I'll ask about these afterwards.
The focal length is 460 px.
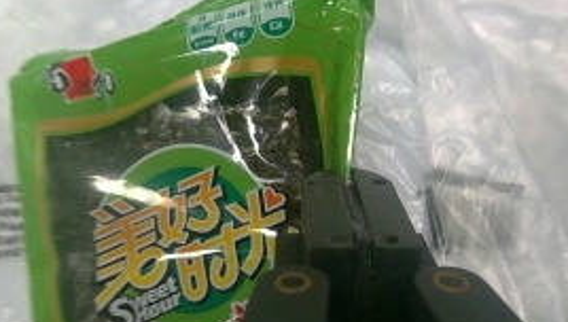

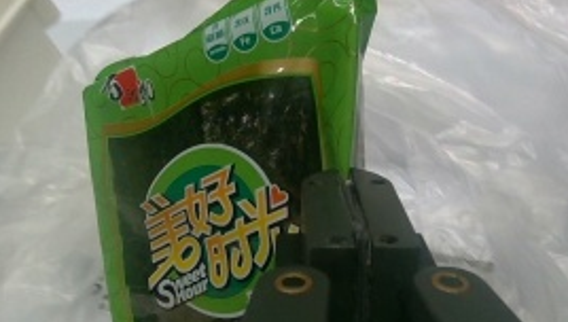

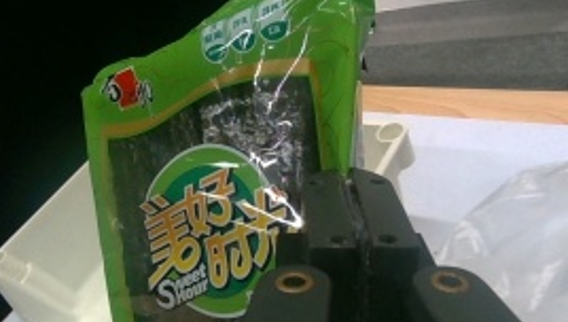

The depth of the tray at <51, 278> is 15.8 in.
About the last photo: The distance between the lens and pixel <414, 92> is 18.2 in.
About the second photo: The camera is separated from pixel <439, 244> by 8.2 in.
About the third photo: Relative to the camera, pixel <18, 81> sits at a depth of 43.0 in.
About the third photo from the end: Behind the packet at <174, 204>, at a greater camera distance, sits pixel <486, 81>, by 1.3 in.
